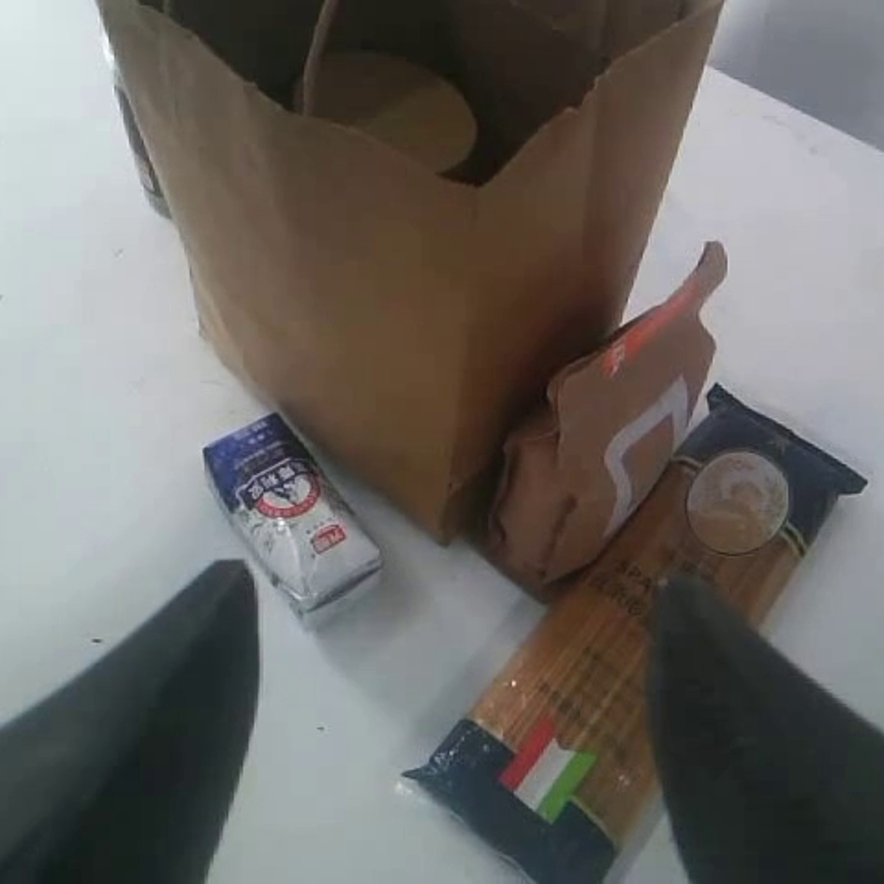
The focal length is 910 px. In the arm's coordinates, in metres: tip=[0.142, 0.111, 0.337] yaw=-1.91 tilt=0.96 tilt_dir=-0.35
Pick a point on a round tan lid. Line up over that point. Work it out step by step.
Round tan lid: at (411, 102)
Going straight down, the gripper lands: below the image
Gap right in the image ≈ -0.018 m
Gap up in the image ≈ 0.340 m
Image right, in the arm's axes = (cos(yaw), sin(yaw)) = (cos(-1.91), sin(-1.91)) = (-0.333, -0.943)
Image up, in the arm's axes = (-sin(yaw), cos(yaw)) = (0.943, -0.333)
Move = gap right × image right + gap up × image up = -0.018 × (-0.333, -0.943) + 0.340 × (0.943, -0.333) = (0.327, -0.096) m
New position = tip + move = (0.142, 0.111) + (0.327, -0.096) = (0.469, 0.015) m
Length of the move = √(0.327² + (-0.096)²) = 0.341 m
Already lined up (within 0.02 m)? 0.341 ≥ 0.02, so no
